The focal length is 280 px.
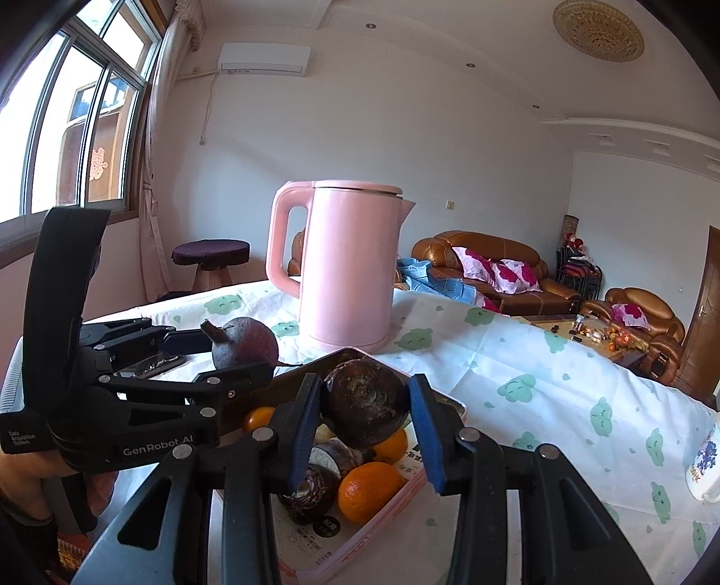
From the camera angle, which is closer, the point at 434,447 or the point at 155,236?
the point at 434,447

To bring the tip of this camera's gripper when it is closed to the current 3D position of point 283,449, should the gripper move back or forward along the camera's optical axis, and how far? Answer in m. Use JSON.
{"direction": "back", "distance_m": 0.056}

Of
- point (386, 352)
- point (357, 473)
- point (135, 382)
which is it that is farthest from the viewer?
point (386, 352)

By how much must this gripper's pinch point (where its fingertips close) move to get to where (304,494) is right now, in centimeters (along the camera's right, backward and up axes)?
(-3.9, -1.7, -8.3)

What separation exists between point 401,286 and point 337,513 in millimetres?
1149

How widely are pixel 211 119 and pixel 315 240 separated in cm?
237.7

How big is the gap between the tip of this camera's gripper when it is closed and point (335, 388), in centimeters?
2.1

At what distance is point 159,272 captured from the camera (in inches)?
69.88

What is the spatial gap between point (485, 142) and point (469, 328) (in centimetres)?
322.7

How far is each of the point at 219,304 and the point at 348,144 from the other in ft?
7.62

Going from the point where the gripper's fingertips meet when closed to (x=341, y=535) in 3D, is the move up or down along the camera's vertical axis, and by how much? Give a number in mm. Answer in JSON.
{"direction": "down", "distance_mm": 118}

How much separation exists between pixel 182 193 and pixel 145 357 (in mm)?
2423

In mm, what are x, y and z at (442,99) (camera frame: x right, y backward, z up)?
(848, -2248, 2271)

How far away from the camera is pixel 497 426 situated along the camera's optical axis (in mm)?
262

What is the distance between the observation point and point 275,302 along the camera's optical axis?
47.4cm

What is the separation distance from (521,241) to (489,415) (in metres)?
3.76

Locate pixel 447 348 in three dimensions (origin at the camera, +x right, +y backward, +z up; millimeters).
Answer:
(127, -404, -59)

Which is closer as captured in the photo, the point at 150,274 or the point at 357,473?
the point at 357,473

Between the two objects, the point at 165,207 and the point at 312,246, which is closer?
the point at 312,246

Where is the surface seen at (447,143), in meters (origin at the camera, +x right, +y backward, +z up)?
(0.900, -2.473, 1.784)

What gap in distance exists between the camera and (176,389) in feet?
0.35

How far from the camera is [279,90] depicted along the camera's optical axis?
1.78 m

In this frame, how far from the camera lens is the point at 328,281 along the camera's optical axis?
355mm

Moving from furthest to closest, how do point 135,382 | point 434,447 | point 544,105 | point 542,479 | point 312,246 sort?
point 544,105 > point 312,246 > point 135,382 > point 434,447 > point 542,479

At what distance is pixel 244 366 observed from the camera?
15.0 centimetres

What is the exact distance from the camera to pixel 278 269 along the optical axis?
0.40 m

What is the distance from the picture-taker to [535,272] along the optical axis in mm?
2976
